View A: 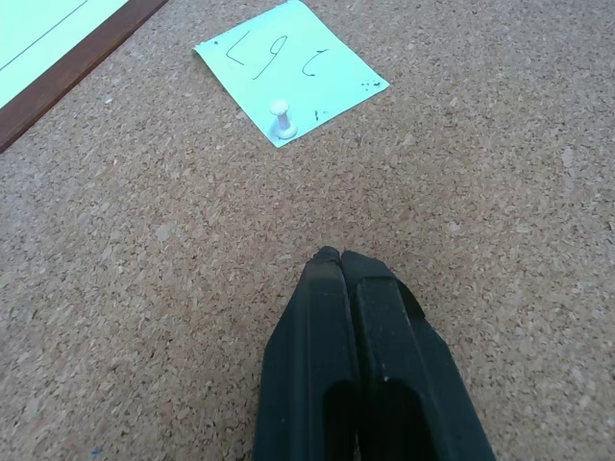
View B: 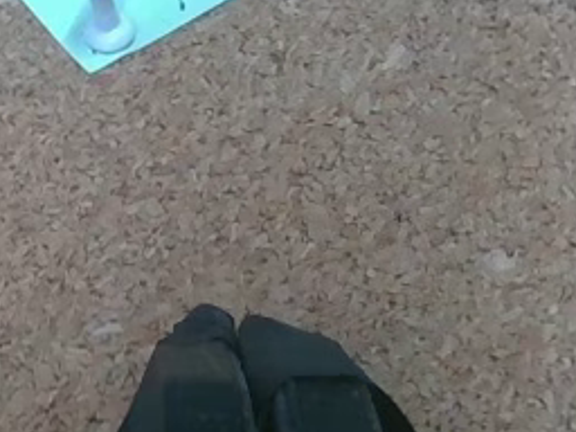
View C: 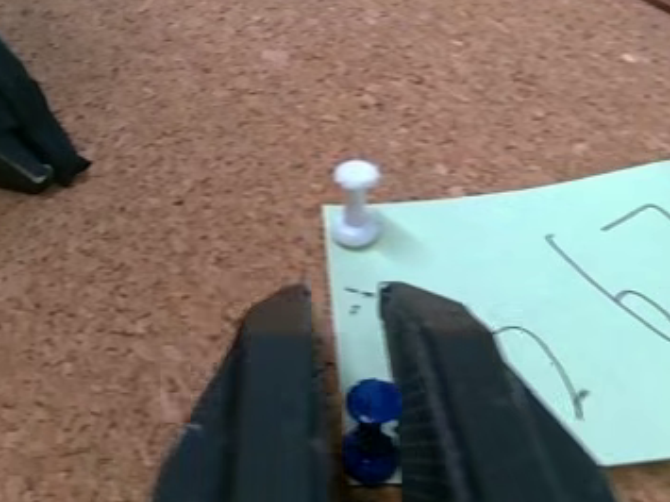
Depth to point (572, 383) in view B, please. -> 10.6 cm
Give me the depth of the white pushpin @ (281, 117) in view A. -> 12.6 cm
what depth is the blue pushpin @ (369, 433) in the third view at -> 9.3 cm
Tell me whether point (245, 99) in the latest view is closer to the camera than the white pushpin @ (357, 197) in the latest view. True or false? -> false
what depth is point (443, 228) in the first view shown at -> 11.0 cm
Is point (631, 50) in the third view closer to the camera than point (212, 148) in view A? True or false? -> false
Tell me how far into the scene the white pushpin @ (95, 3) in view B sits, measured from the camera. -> 12.6 cm
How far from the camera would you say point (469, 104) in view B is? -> 12.9 cm
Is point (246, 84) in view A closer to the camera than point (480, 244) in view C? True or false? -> false
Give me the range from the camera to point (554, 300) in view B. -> 11.2 cm
